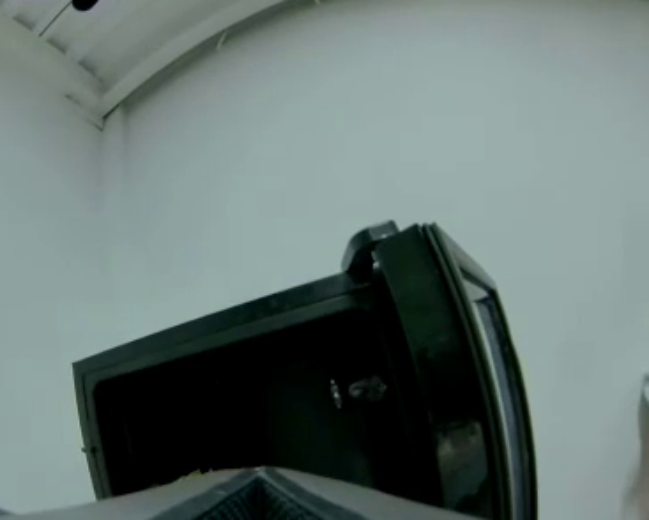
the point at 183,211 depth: 97.2 cm
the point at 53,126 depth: 90.1 cm
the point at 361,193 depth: 89.0 cm
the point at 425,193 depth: 86.3 cm
